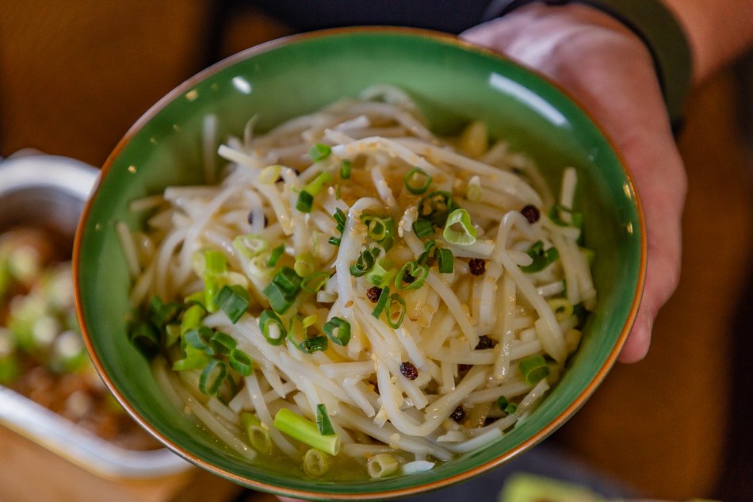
Question: What length does the chopped green onion at (x=305, y=431) have, in m? Answer in a sentence.
Answer: I'd put the chopped green onion at (x=305, y=431) at 0.022 meters.

Question: For a two-finger grasp, how wide is the chopped green onion at (x=305, y=431), in m? Tell me briefly.
Answer: 0.007 meters or so.

Question: I'd like to know the width of the food in bowl at (x=361, y=292). I need it in m. Tell me briefly.
Answer: Around 0.140 meters across.

Question: What's the camera depth reading for the chopped green onion at (x=305, y=431), in m? Tell me briefly.
Answer: 0.253 meters or so.

Question: Need depth of the food in bowl at (x=361, y=292) from the camera. I need it in m. Tell me briefly.
Answer: Depth: 0.256 meters.

